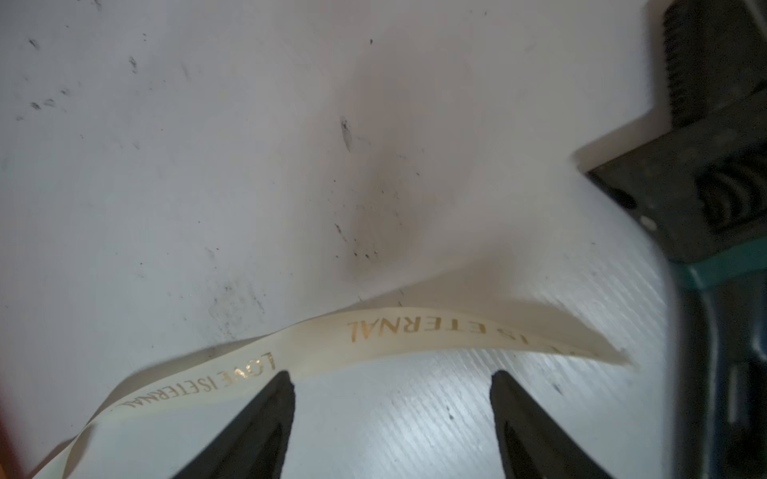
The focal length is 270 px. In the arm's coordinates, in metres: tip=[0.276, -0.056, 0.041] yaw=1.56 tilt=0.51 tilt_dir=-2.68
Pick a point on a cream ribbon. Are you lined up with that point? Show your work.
Cream ribbon: at (394, 337)
Spot straight below the gripper: (404, 347)
Offset right in the image ≈ -0.004 m
Offset up in the image ≈ 0.004 m
Image right, in the arm's axes = (cos(yaw), sin(yaw)) = (cos(1.56), sin(1.56)) = (0.011, 1.000)
Image up, in the arm's axes = (-sin(yaw), cos(yaw)) = (-1.000, 0.011)
Move = offset right · image right + offset up · image up = -0.004 · (0.011, 1.000) + 0.004 · (-1.000, 0.011) = (-0.004, -0.004) m
Target = tip + move = (0.276, -0.056) + (-0.004, -0.004) = (0.272, -0.060) m
Distance to move = √((-0.004)² + (-0.004)²) = 0.006 m
Lined up (within 0.02 m)? 0.006 < 0.02, so yes
